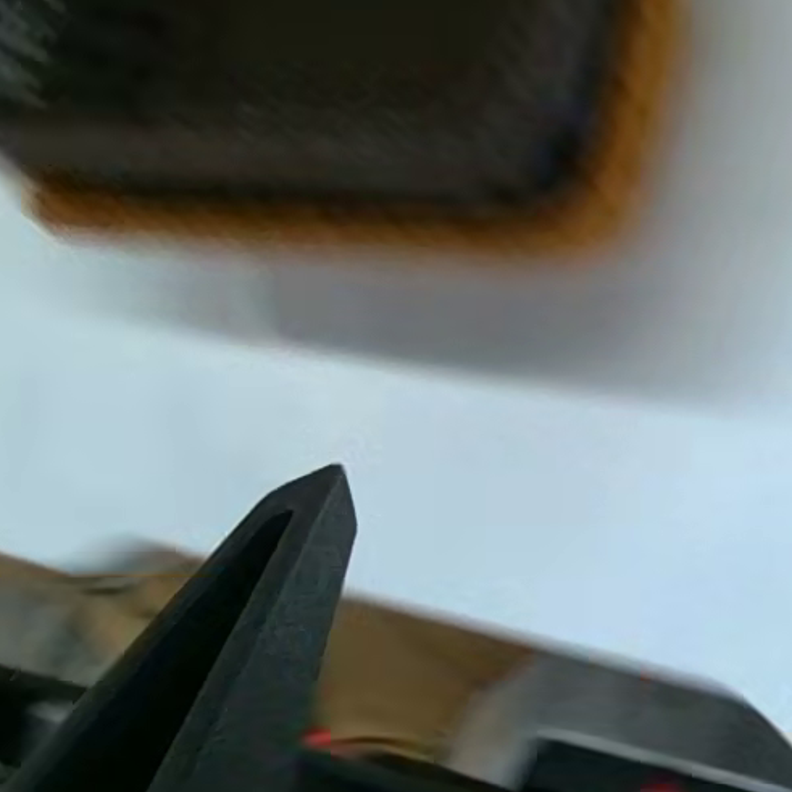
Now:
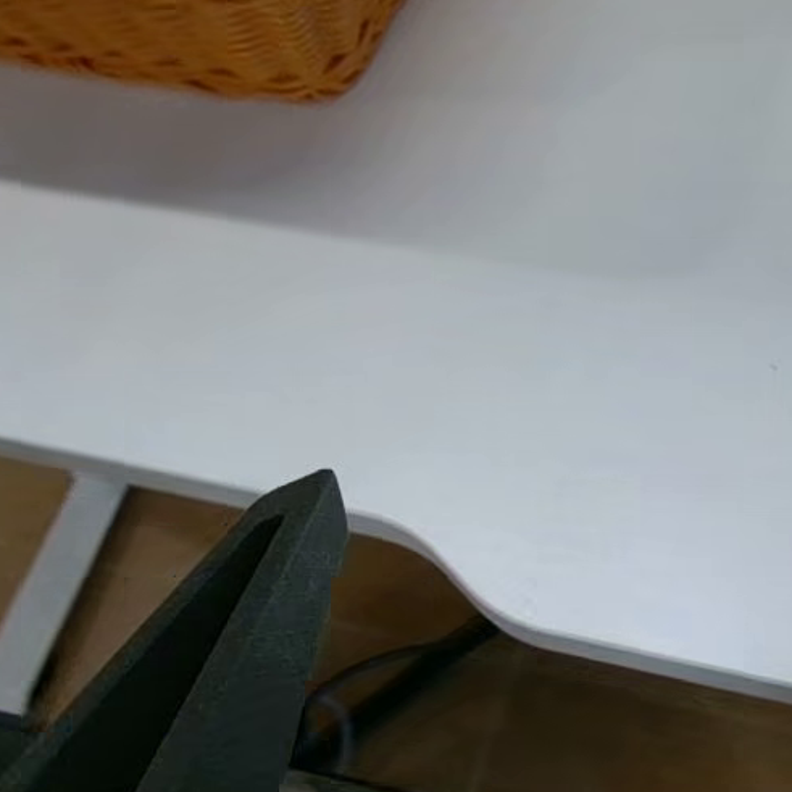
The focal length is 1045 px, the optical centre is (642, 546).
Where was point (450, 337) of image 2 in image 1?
[770, 502]
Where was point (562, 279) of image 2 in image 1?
out of view
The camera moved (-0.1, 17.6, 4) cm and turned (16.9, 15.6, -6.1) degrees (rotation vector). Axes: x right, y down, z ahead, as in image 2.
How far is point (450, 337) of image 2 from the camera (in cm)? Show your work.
Same point in image 1: (770, 502)
Lens distortion: small
Without the rotation = (770, 502) rotated by (-16.9, -15.6, 6.1) degrees = (469, 817)
Shift in y = 817 - 337 = 480 px
Pixels from centre = 817 - 546 = 271 px
Depth = (focal length * move down - pixels from centre * move ahead) / shift = (1045 * 17.6 - 271 * 4) / 480 = (18392 - 1084) / 480 = 17308 / 480 = 36.1 cm
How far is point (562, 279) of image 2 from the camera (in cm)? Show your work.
Same point in image 1: out of view, so can't triangulate
Depth by eye: about 36.8 cm
